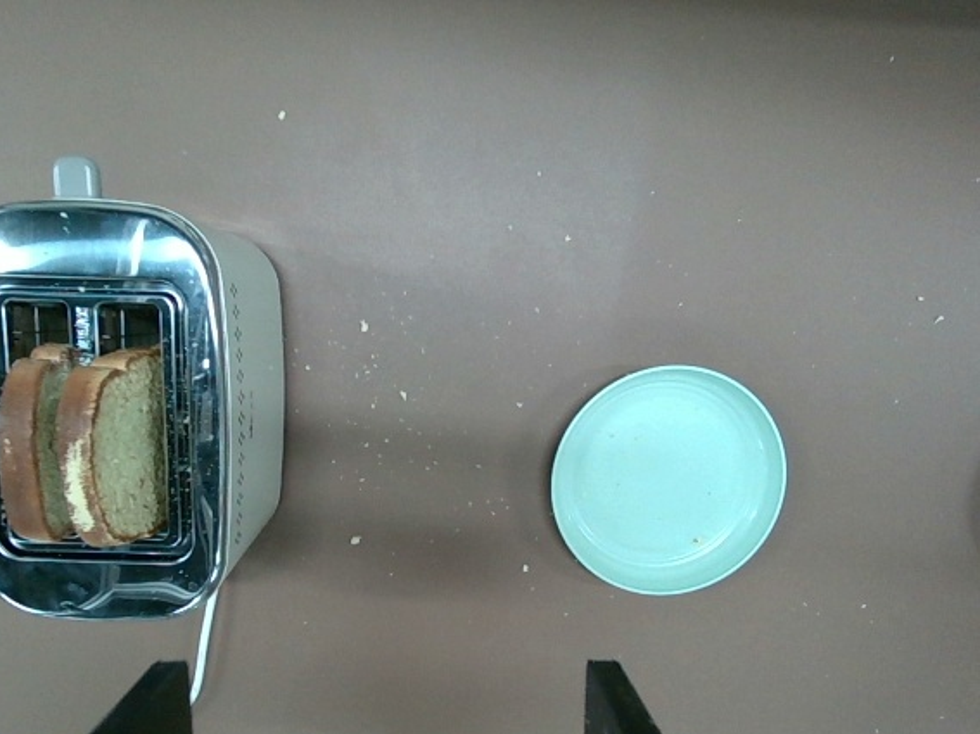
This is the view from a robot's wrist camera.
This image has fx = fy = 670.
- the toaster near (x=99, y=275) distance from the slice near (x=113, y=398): 75mm
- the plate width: 200mm
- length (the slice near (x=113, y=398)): 102mm
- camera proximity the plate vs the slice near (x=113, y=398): the slice
